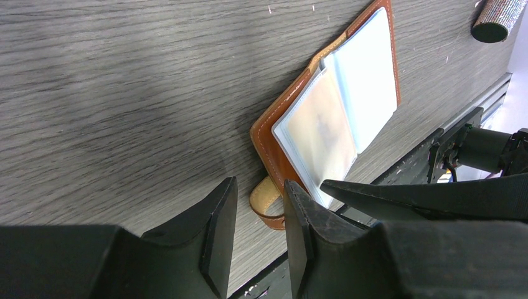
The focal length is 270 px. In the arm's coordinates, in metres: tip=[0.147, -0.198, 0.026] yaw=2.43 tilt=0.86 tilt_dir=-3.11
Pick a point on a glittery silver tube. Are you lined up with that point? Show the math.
Glittery silver tube: pixel (494, 25)
Spot straight below the gripper: (240, 174)
Error right in the image ≈ 0.361 m
Error up in the image ≈ 0.105 m
Image right, in the arm's axes = (cos(yaw), sin(yaw)) = (cos(2.43), sin(2.43)) = (-0.757, 0.653)
Image up, in the arm's axes = (-sin(yaw), cos(yaw)) = (-0.653, -0.757)
Move = error right · image right + error up · image up = 0.361 · (-0.757, 0.653) + 0.105 · (-0.653, -0.757) = (-0.342, 0.156) m
Goal = tip + move = (0.147, -0.198) + (-0.342, 0.156) = (-0.195, -0.042) m
Distance to move = √((-0.342)² + 0.156²) = 0.376 m
Lined up (within 0.02 m)? 0.376 ≥ 0.02, so no
